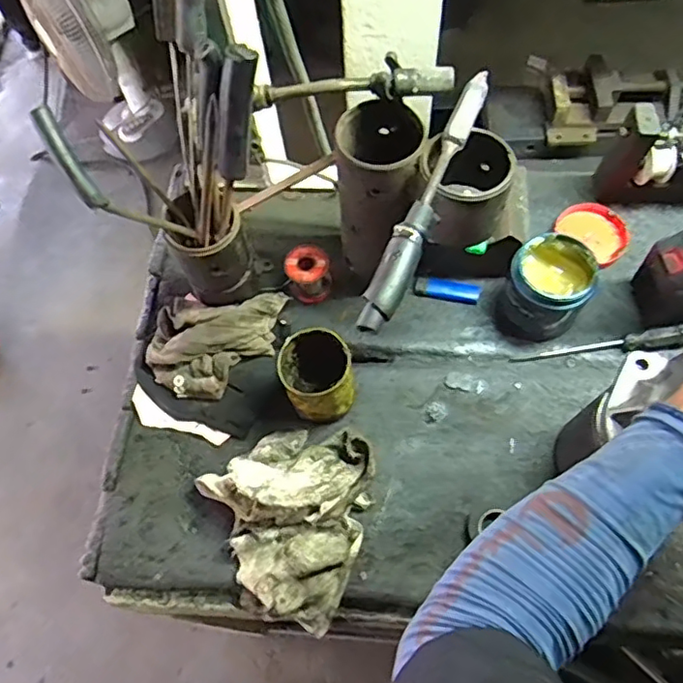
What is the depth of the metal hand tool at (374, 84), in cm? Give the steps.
Opposite edges: (255, 88), (454, 70)
Actual size across the view ≈ 19.6 cm
Size in the image = √((454 - 255)² + (88 - 70)²) = 200 px
Focal length ≈ 590 px
Depth = focal length × actual size / size in the image = 590 × 19.6 / 200 = 57.8 cm
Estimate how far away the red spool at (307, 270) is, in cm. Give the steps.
Opposite edges: (308, 244), (308, 304)
Actual size across the view ≈ 7.6 cm
Size in the image = 304 - 244 = 60 px
Depth = focal length × actual size / size in the image = 590 × 7.6 / 60 = 74.7 cm
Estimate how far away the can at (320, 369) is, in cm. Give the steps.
Opposite edges: (315, 327), (316, 423)
Actual size across the view ≈ 10.6 cm
Size in the image = √((316 - 315)² + (423 - 327)²) = 96 px
Depth = focal length × actual size / size in the image = 590 × 10.6 / 96 = 65.1 cm
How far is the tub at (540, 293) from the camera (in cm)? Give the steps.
Opposite edges: (569, 236), (525, 339)
Actual size across the view ≈ 13.1 cm
Size in the image = √((569 - 525)² + (339 - 236)²) = 112 px
Depth = focal length × actual size / size in the image = 590 × 13.1 / 112 = 69.0 cm
